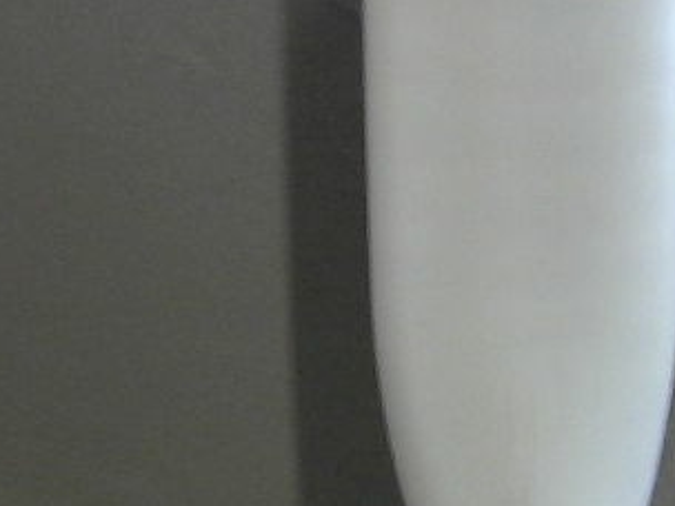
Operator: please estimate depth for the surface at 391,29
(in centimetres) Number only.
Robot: 10.8
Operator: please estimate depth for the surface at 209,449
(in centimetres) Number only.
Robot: 20.9
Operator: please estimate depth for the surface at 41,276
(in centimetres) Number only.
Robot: 20.8
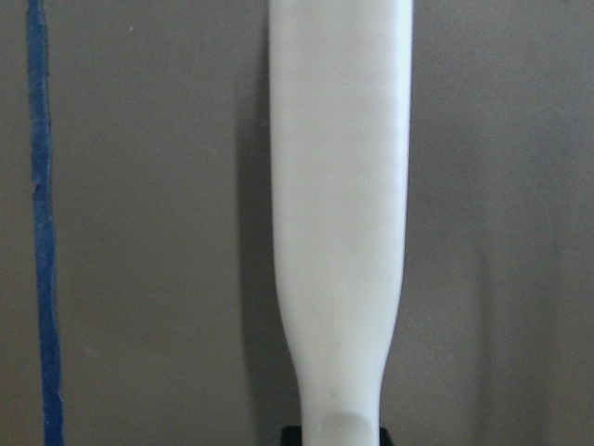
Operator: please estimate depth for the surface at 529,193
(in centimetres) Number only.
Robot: 19.6
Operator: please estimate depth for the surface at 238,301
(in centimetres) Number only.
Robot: 20.4
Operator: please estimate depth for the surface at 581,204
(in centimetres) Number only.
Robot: 19.5
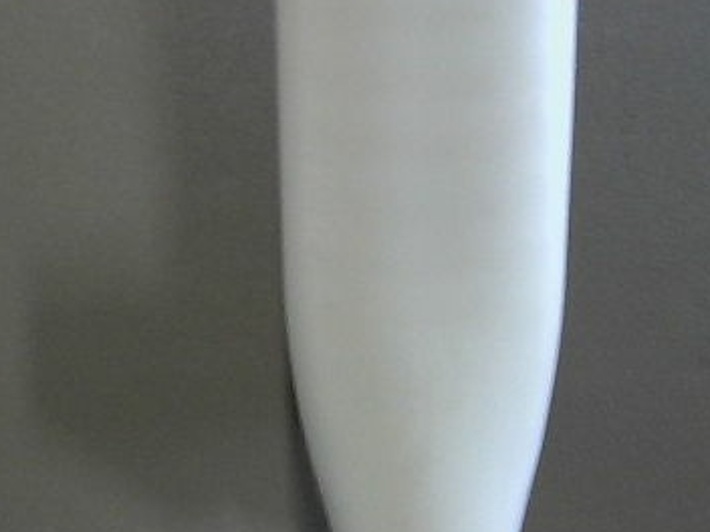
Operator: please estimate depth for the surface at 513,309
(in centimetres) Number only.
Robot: 12.5
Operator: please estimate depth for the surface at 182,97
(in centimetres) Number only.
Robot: 18.2
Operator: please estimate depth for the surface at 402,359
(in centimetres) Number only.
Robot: 12.4
